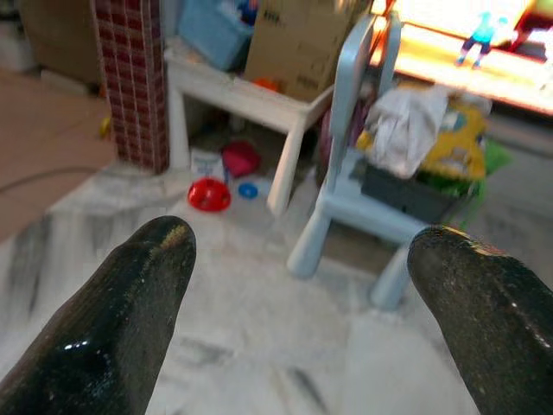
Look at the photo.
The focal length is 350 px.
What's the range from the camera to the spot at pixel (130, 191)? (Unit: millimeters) 1148 mm
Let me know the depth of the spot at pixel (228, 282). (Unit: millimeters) 974 mm
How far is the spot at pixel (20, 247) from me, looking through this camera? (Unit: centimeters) 92.8 cm
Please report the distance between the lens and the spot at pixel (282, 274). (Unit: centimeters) 102.3 cm
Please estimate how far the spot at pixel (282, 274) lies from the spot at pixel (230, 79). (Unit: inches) 22.4 in
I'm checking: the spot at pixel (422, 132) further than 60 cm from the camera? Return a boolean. true
